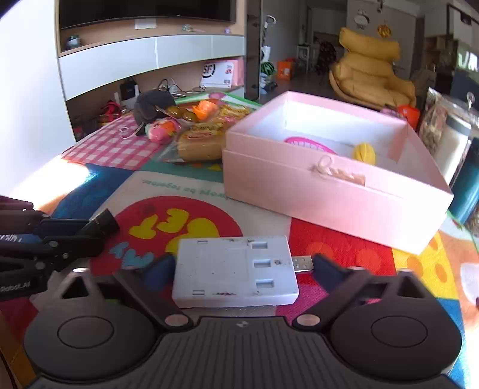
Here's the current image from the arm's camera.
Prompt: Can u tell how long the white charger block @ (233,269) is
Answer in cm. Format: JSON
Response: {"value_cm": 6.7}

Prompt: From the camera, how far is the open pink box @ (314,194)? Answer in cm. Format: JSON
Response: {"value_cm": 16.9}

